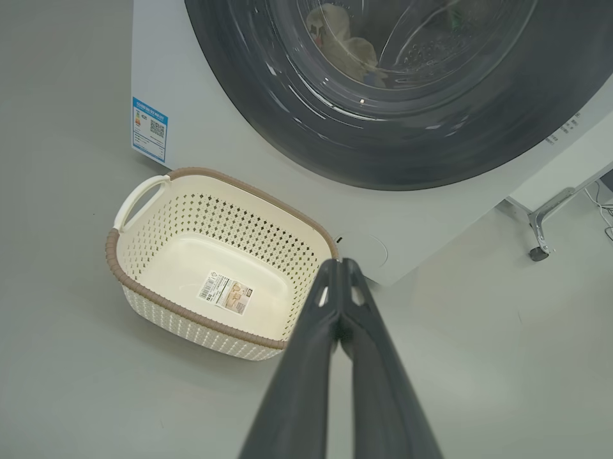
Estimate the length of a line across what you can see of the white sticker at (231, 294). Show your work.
True size ≈ 8.0 cm
Opposite edges: (204, 283), (248, 302)
Size in the image = sqrt((248 - 204)^2 + (302 - 283)^2) = 48 px
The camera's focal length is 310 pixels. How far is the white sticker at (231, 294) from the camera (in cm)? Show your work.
Depth = focal length * true size / size in the image = 310 * 8.0 / 48 = 51.7 cm
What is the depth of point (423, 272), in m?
0.818
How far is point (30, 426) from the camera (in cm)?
33.7
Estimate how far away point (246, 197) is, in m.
0.522
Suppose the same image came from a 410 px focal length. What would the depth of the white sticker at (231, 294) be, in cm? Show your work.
Depth = focal length * true size / size in the image = 410 * 8.0 / 48 = 68.3 cm
